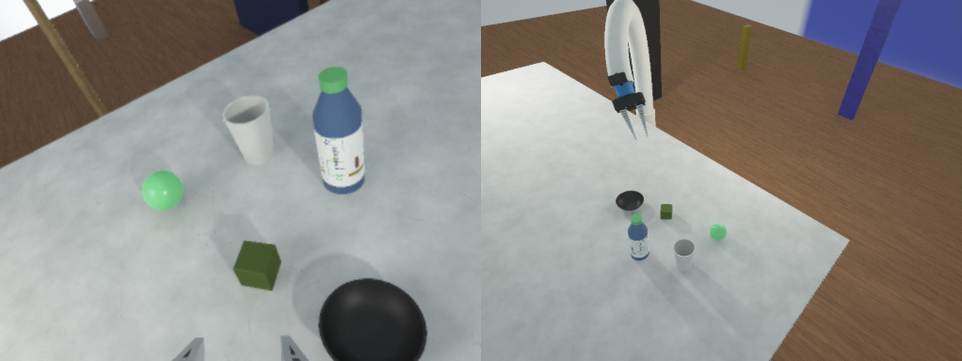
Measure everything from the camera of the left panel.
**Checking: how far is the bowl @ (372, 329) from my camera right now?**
Depth: 14.2in.

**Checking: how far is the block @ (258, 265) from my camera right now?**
Depth: 16.0in.

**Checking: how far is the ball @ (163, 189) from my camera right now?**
Depth: 20.5in.

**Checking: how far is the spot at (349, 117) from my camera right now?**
Depth: 16.2in.

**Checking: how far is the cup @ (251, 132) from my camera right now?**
Depth: 20.5in.

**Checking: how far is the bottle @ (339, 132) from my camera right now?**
Depth: 16.5in.

